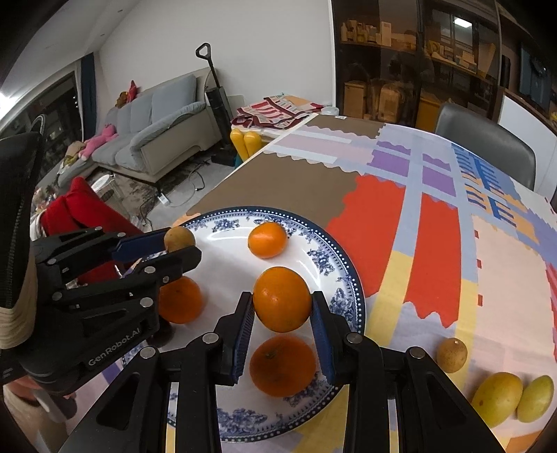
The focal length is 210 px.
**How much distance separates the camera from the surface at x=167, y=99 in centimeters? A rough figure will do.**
roughly 157 cm

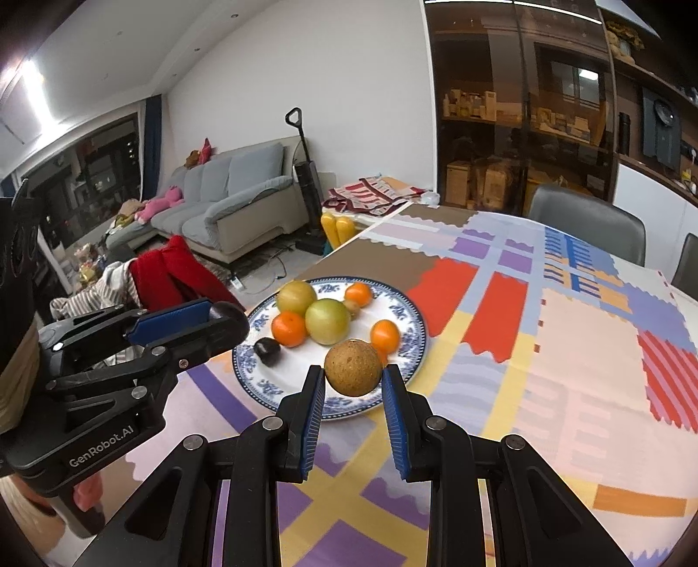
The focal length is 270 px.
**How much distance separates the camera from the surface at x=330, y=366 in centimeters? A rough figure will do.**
roughly 12 cm

